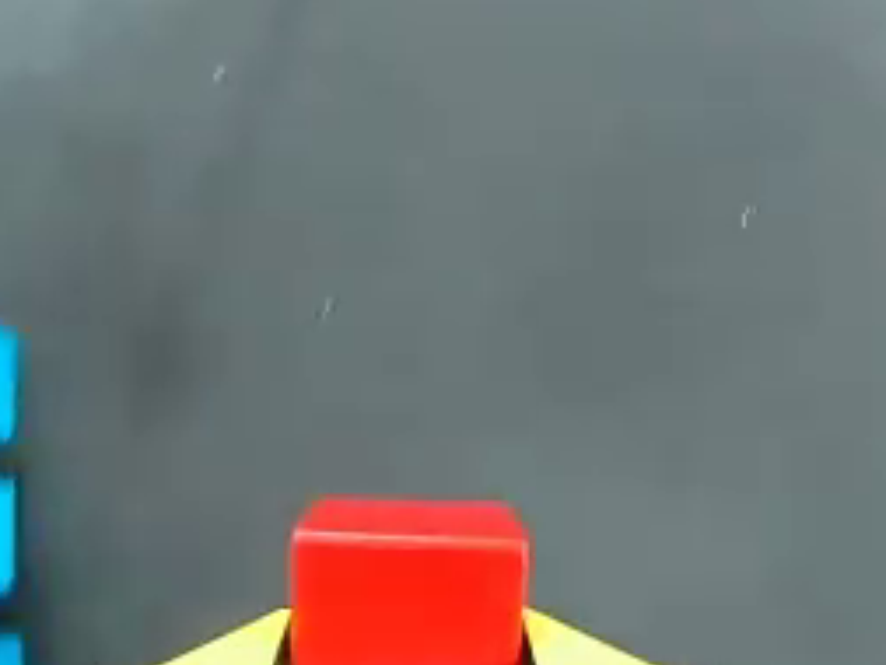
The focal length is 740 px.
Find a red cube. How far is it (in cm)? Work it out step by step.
Position in the image: (411, 589)
Opposite edges: (293, 616), (521, 623)
Size in pixels = √((521 - 293)² + (623 - 616)²) = 228 px
Physical size ≈ 3.1 cm
Depth = focal length × physical size / size in pixels = 740 × 3.1 / 228 = 10.1 cm
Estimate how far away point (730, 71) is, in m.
0.194
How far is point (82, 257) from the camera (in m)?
0.205
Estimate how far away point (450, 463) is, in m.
0.187
